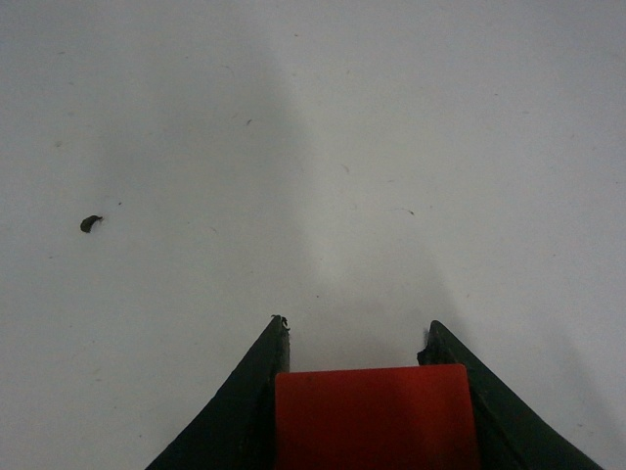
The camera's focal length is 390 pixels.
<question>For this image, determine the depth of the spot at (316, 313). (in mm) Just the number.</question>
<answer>107</answer>
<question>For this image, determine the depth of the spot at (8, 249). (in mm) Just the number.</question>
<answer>116</answer>
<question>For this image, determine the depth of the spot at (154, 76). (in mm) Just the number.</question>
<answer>139</answer>
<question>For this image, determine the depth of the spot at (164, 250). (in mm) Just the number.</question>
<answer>115</answer>
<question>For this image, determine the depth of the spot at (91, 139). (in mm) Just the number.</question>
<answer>130</answer>
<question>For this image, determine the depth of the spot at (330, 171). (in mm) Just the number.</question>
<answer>124</answer>
